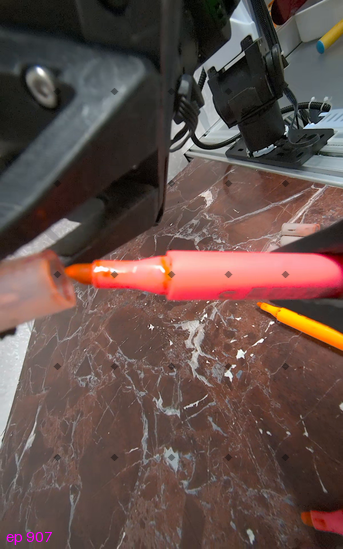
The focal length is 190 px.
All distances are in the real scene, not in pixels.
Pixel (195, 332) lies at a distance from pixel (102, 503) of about 21 cm.
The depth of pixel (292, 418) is 16 cm.
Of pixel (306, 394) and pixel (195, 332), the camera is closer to pixel (306, 394).
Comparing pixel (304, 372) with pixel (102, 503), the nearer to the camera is pixel (304, 372).
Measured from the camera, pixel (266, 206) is 30 cm away.
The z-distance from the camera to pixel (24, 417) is 39 cm.
